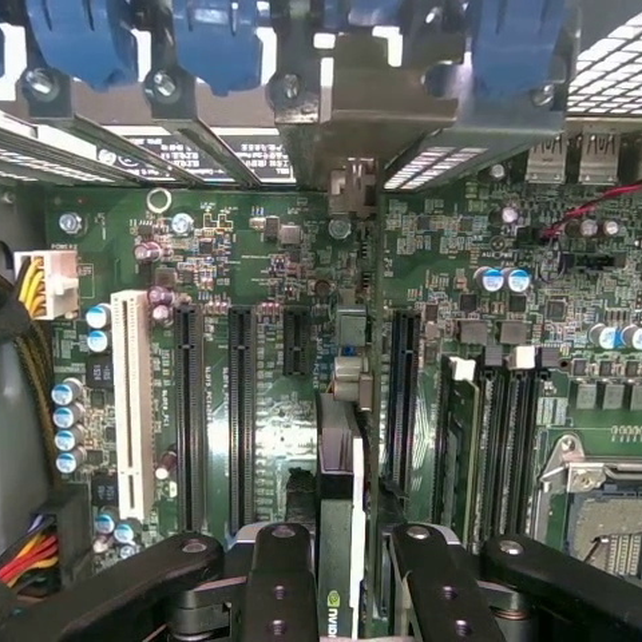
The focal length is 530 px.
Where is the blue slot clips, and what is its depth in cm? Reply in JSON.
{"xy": [217, 40], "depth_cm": 7.2}
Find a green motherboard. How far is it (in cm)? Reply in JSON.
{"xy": [638, 268], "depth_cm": 19.7}
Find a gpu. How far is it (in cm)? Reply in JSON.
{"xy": [340, 494], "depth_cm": 12.9}
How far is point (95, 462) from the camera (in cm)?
20.8
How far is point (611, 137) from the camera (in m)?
0.173
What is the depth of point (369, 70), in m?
0.084
